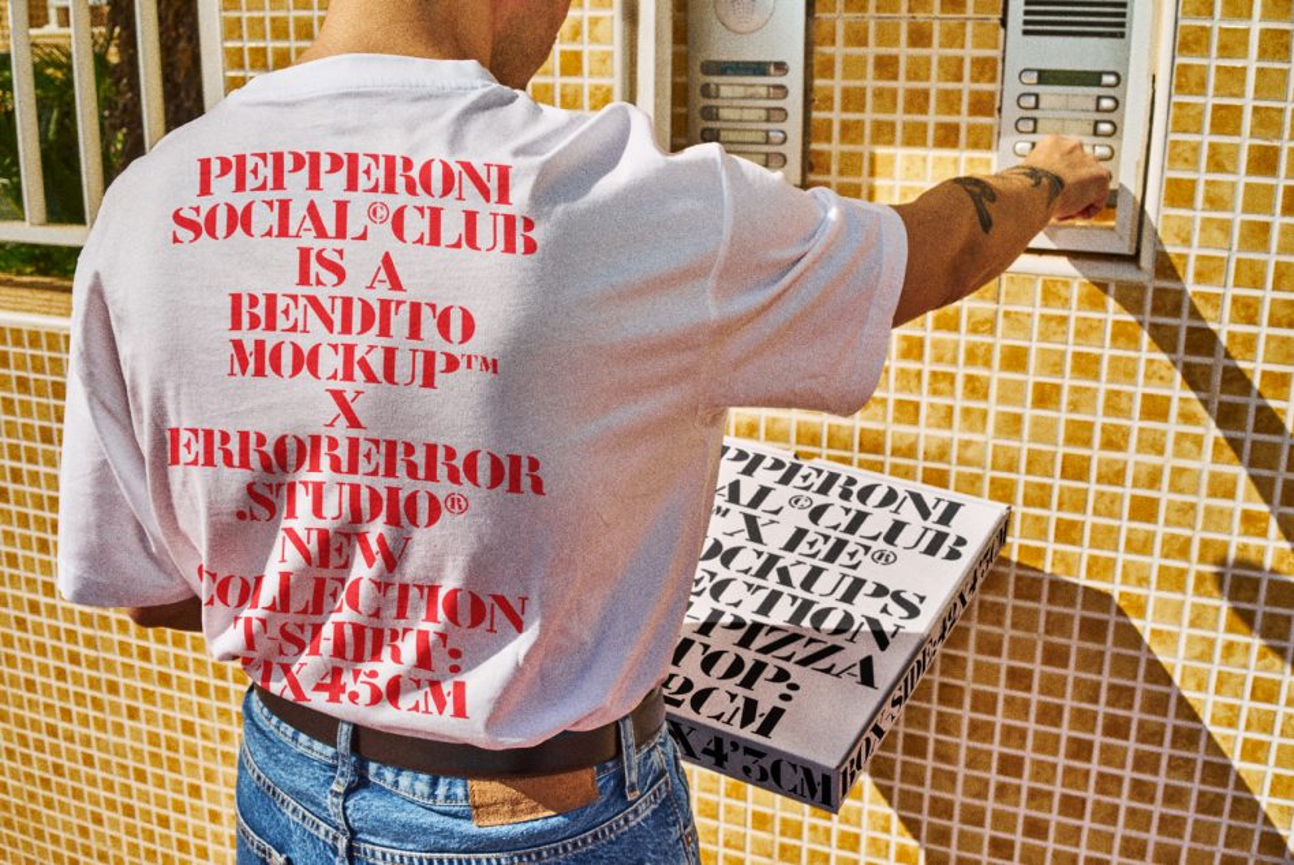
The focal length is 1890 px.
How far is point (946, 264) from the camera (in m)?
1.389
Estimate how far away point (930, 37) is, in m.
1.827
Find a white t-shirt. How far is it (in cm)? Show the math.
Location: (440, 388)
Edge pixels: (64, 463), (897, 292)
Size in the image = sqrt((897 - 64)^2 + (463 - 292)^2) = 850 px
Actual size ≈ 58.1 cm
Depth = focal length * actual size / size in the image = 1890 * 58.1 / 850 = 129.2 cm
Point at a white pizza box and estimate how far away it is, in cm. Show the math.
Location: (818, 616)
Edge pixels: (725, 774), (900, 479)
Size in the image = sqrt((900 - 725)^2 + (774 - 479)^2) = 343 px
Actual size ≈ 30.7 cm
Depth = focal length * actual size / size in the image = 1890 * 30.7 / 343 = 169.2 cm
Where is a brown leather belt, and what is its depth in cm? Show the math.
Location: (474, 757)
Edge pixels: (261, 700), (650, 737)
Size in the image = sqrt((650 - 261)^2 + (737 - 700)^2) = 391 px
Actual size ≈ 28.7 cm
Depth = focal length * actual size / size in the image = 1890 * 28.7 / 391 = 138.7 cm
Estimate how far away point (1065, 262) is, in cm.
182.1
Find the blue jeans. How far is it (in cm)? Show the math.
Location: (436, 809)
Edge pixels: (235, 797), (694, 826)
Size in the image = sqrt((694 - 235)^2 + (826 - 797)^2) = 460 px
Actual size ≈ 34.4 cm
Depth = focal length * actual size / size in the image = 1890 * 34.4 / 460 = 141.3 cm
